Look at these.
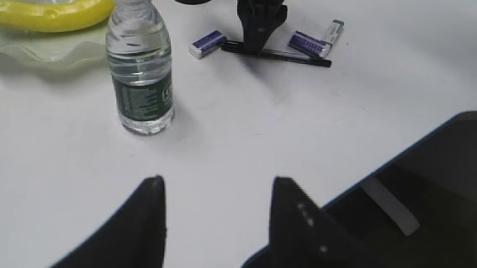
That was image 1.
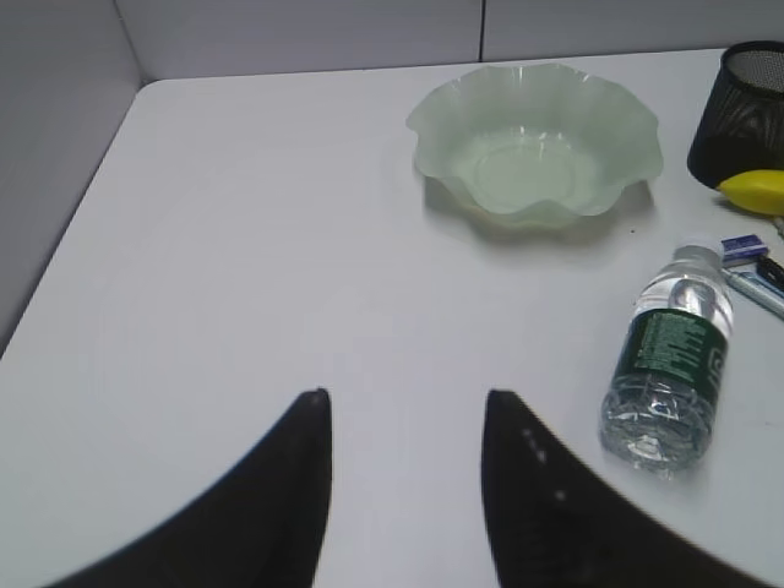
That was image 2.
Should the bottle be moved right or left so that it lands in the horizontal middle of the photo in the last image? left
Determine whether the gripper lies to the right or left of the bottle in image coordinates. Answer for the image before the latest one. right
